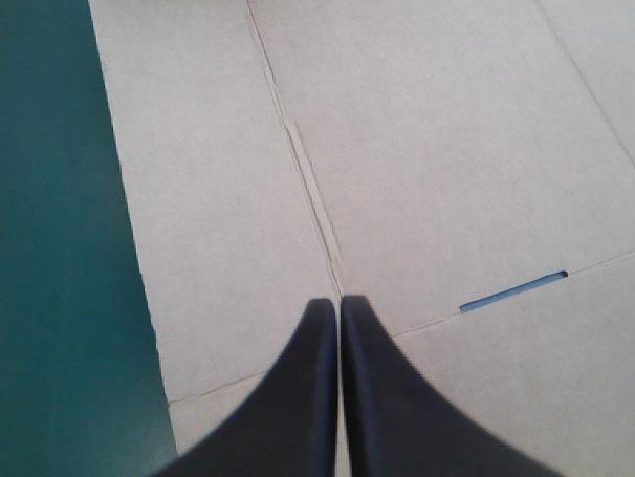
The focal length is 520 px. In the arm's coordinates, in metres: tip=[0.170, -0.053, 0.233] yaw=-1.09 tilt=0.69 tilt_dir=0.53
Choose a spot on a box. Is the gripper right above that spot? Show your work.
Box: at (419, 131)
Going straight down, the gripper lands at: (349, 357)
Error right in the picture ≈ 0.046 m
Error up in the picture ≈ 0.128 m
Picture right, in the arm's axes = (cos(yaw), sin(yaw)) = (cos(-1.09), sin(-1.09)) = (0.462, -0.887)
Picture up, in the arm's axes = (-sin(yaw), cos(yaw)) = (0.887, 0.462)
Move = error right · picture right + error up · picture up = 0.046 · (0.462, -0.887) + 0.128 · (0.887, 0.462) = (0.135, 0.018) m
Target = tip + move = (0.170, -0.053) + (0.135, 0.018) = (0.305, -0.035) m
Length of the move = √(0.135² + 0.018²) = 0.136 m
Lined up (within 0.02 m)? 0.136 ≥ 0.02, so no
